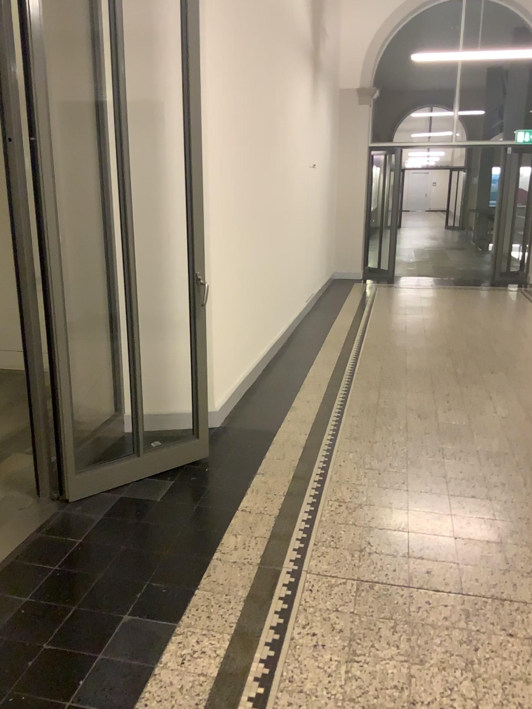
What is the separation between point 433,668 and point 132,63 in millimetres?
3184

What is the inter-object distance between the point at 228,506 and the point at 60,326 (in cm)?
117

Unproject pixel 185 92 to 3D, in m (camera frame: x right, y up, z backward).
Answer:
(-0.39, 1.27, -2.95)

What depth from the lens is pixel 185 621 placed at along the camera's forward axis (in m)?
2.19

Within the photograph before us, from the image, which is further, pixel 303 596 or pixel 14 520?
pixel 14 520

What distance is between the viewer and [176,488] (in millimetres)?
3155

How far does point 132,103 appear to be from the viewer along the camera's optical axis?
11.0 ft

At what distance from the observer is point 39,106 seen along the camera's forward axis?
2518 millimetres

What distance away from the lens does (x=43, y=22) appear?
2.49 m

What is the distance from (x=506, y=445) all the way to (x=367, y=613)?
186cm

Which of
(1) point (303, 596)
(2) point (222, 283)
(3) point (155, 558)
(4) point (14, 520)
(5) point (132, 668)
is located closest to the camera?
(5) point (132, 668)

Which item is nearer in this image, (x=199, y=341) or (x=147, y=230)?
(x=199, y=341)

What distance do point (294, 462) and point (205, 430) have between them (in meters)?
0.54

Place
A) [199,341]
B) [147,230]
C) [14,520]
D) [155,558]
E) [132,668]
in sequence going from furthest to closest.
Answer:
1. [147,230]
2. [199,341]
3. [14,520]
4. [155,558]
5. [132,668]

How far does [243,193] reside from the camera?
433cm

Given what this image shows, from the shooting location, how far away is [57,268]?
107 inches

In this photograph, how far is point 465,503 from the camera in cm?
305

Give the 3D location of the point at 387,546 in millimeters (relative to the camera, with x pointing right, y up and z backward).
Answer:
(525, -830, -2672)

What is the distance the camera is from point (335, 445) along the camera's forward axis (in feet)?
12.2

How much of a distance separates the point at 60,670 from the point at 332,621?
0.93 metres

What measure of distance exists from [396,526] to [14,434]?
2.38 meters

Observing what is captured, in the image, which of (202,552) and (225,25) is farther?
(225,25)

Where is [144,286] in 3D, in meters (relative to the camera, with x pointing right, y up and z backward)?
(-0.73, 0.41, -3.69)
